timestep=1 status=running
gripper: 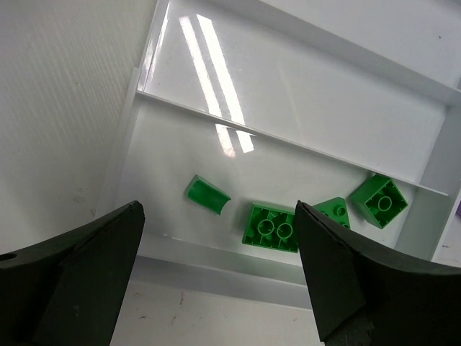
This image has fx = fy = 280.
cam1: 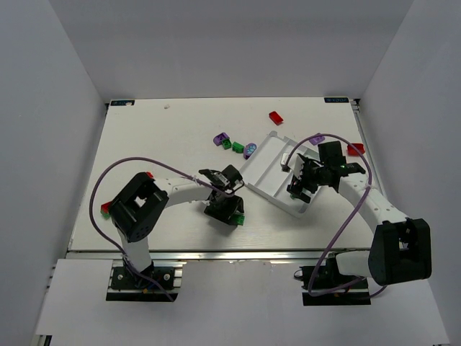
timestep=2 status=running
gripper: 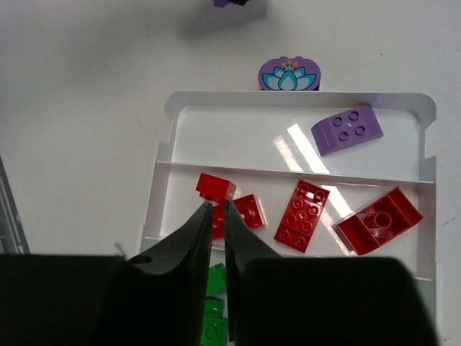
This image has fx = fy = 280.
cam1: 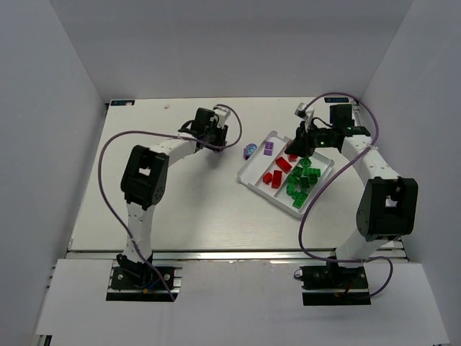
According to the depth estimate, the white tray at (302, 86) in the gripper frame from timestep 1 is 23 centimeters from the camera.
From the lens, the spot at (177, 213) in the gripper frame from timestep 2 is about 32 centimeters away.
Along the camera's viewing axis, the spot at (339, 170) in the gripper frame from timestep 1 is 25 centimeters out.
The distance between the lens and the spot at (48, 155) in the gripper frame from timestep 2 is 38 centimeters.
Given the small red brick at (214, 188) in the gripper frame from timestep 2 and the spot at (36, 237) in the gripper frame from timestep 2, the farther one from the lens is the spot at (36, 237) in the gripper frame from timestep 2.
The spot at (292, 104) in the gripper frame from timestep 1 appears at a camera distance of 23 centimeters.
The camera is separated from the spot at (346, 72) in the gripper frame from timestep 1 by 23 centimeters.
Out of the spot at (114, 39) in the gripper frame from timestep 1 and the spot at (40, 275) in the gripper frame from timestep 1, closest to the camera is the spot at (40, 275) in the gripper frame from timestep 1.
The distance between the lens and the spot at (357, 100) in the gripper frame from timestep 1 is 24 centimeters.
